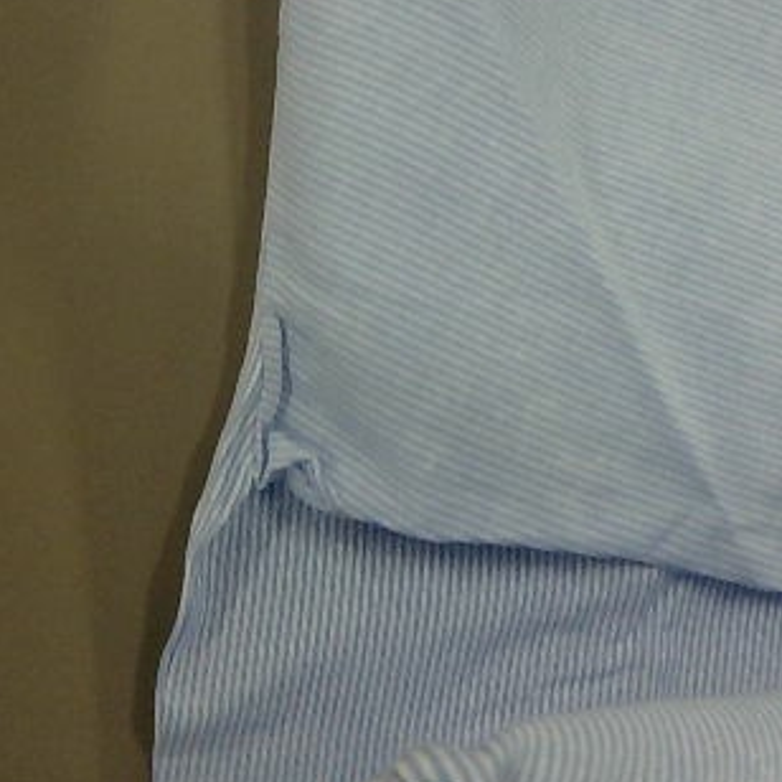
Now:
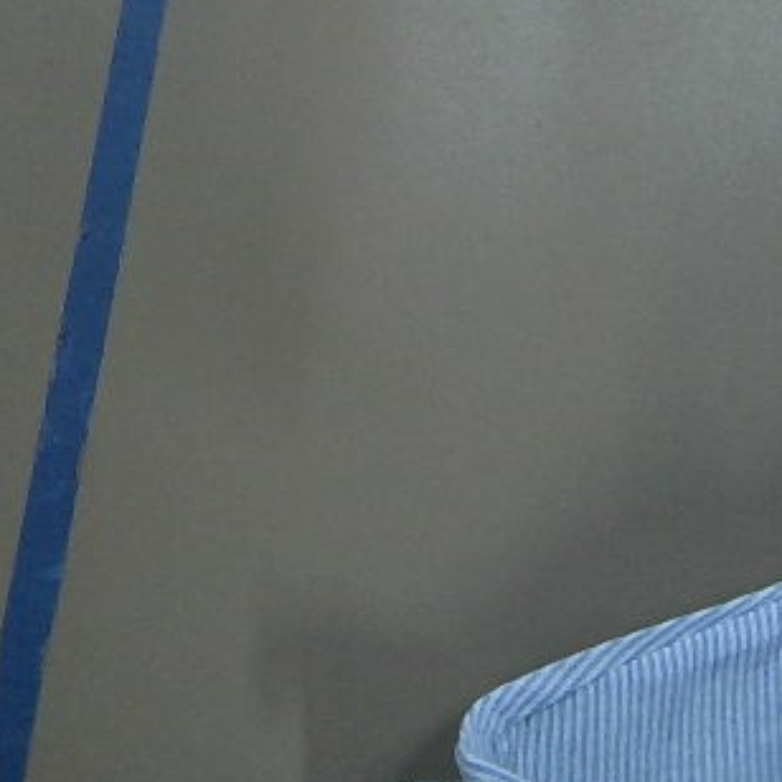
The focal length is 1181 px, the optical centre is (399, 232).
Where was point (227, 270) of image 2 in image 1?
out of view
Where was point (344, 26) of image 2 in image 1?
out of view
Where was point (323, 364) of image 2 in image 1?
out of view
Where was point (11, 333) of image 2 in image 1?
out of view
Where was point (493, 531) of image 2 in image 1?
out of view
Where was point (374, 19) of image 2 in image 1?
out of view
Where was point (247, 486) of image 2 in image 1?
out of view
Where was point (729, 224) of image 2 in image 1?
out of view
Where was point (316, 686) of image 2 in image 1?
out of view
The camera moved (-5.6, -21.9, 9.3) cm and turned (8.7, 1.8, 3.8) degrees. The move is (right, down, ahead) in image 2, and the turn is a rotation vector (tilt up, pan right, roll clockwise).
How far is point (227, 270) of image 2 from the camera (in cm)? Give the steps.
Same point in image 1: out of view, so can't triangulate
Estimated depth ≈ 26.8 cm
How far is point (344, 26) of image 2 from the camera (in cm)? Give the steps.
Same point in image 1: out of view, so can't triangulate
Estimated depth ≈ 28.5 cm
